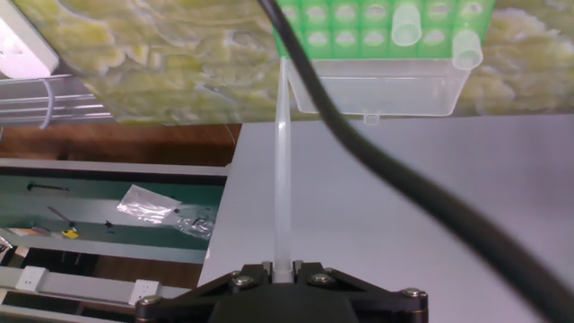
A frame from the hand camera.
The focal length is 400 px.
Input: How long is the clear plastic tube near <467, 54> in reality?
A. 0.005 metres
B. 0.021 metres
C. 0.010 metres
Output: B. 0.021 metres
